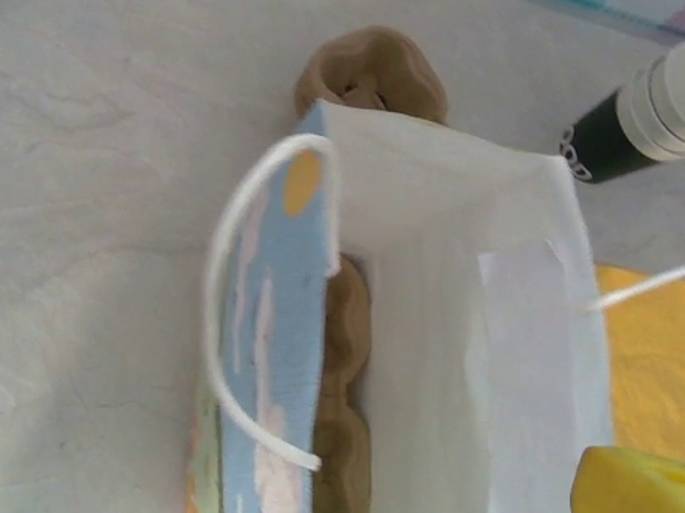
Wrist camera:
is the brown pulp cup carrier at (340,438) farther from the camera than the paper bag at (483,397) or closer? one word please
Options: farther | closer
farther
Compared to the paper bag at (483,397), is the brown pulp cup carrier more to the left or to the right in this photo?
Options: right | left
left
